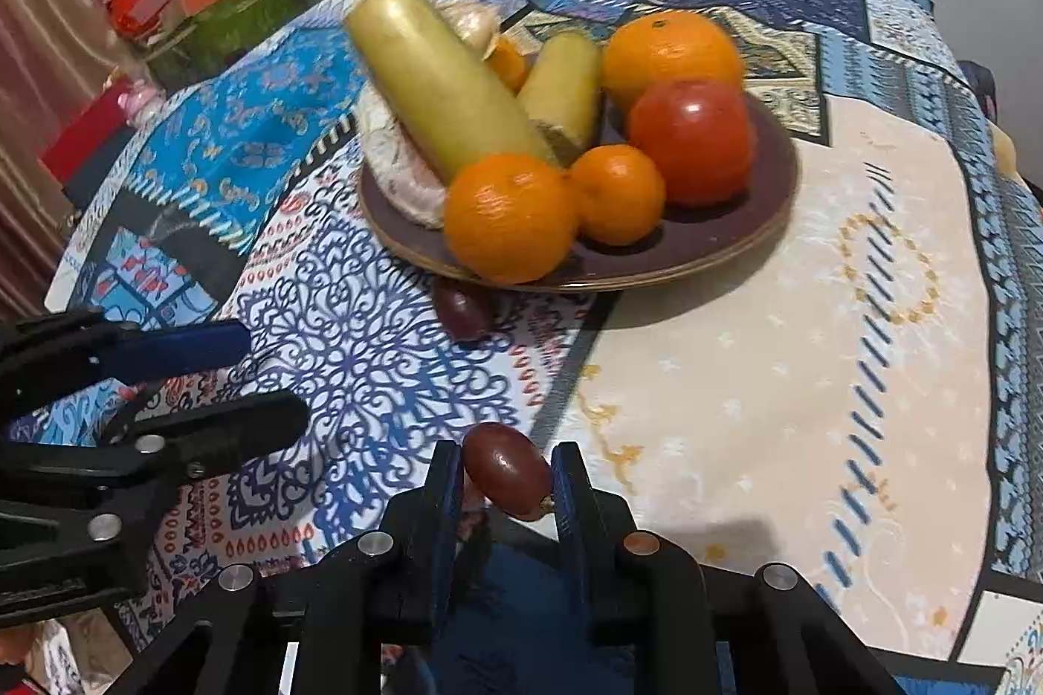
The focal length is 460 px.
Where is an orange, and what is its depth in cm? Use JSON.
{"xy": [508, 207], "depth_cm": 11.3}
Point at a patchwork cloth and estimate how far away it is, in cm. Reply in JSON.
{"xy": [872, 402], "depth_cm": 11.8}
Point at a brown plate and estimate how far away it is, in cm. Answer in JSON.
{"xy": [690, 241], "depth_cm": 14.1}
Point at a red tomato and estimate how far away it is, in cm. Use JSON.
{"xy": [694, 126], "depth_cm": 12.9}
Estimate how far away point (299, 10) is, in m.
1.141
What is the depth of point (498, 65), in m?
0.184
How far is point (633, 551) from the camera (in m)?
0.073
